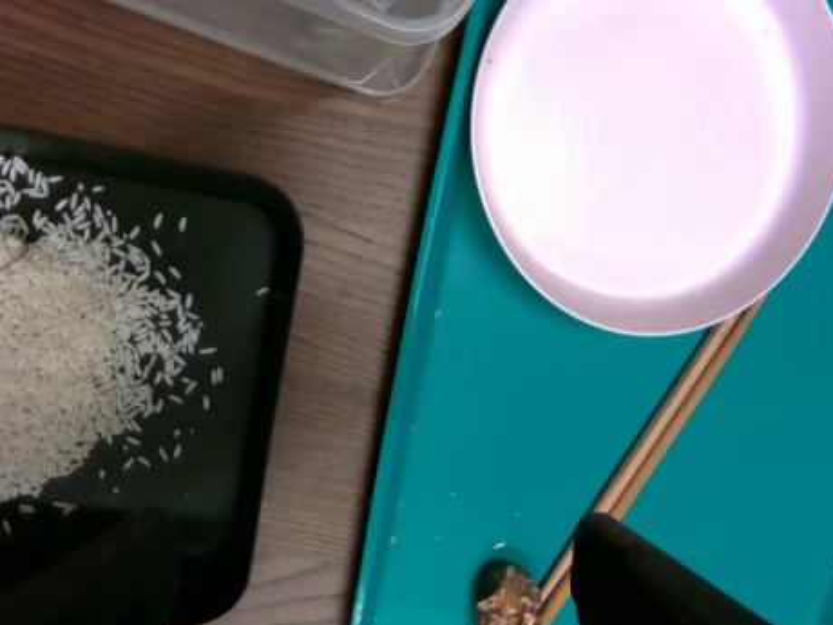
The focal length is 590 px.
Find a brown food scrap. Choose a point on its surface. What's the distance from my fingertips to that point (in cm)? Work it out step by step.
Where the fingertips would meet: at (373, 536), depth ≈ 9.5 cm
Brown food scrap: at (507, 609), depth ≈ 29.3 cm
Forward = object depth − fingertip depth = 29.3 − 9.5 = 19.8 cm
Right of the fingertips ≈ 6.6 cm
Down from the fingertips ≈ 10.7 cm
Distance = √(forward² + right² + down²) = √(19.8² + 6.6² + 10.7²) = 23.5 cm
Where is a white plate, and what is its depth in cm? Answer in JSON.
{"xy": [663, 105], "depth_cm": 27.8}
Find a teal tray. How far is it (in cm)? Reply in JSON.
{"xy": [527, 390], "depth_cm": 29.3}
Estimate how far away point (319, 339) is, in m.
0.273
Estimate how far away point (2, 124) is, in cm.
22.8
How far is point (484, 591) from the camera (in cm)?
29.9
